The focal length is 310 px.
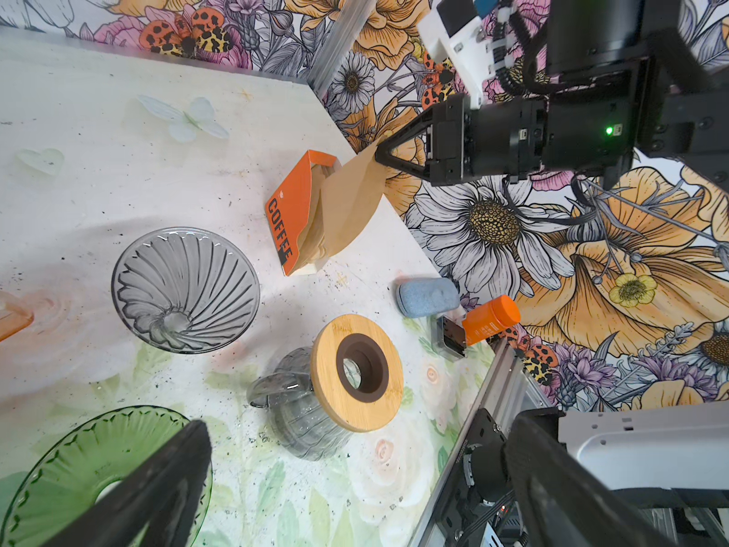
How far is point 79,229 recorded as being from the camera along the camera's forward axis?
0.977 feet

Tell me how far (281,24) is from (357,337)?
2.009 ft

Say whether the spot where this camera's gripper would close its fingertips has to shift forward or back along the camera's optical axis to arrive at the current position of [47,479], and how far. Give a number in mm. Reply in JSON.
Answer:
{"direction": "forward", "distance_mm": 74}

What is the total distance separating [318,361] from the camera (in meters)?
0.264

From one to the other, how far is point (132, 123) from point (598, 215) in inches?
28.62

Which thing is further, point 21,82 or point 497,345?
point 497,345

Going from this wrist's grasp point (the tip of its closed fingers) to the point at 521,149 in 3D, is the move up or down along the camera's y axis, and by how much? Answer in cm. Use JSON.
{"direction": "up", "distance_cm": 14.0}

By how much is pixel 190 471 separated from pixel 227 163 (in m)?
0.448

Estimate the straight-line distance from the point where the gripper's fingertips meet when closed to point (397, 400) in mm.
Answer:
214

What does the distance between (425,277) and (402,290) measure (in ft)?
0.404

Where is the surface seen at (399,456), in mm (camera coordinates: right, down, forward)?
(44, 217, 399)

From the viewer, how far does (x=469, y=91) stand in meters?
0.264

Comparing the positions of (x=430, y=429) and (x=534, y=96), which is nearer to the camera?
(x=534, y=96)

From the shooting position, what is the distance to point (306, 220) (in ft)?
1.254

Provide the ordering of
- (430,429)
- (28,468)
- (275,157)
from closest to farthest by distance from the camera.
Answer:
(28,468)
(430,429)
(275,157)

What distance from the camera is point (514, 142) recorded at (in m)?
0.243

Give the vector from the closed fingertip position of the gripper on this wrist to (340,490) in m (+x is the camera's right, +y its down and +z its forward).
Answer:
(-0.024, 0.169, 0.240)

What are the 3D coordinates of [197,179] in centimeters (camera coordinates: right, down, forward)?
(-22.5, -11.8, 40.7)

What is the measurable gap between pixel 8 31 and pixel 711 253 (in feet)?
3.261

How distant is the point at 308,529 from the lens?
11.89 inches

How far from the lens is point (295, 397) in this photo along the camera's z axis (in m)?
0.279

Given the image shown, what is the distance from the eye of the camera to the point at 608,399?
0.622 m

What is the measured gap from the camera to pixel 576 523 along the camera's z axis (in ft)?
0.237

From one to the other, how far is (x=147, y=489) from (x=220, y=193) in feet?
1.345

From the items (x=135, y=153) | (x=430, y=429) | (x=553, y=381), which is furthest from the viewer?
(x=553, y=381)

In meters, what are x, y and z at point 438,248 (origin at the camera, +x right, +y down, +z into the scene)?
(0.173, -0.057, 0.727)

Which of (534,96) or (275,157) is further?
(275,157)
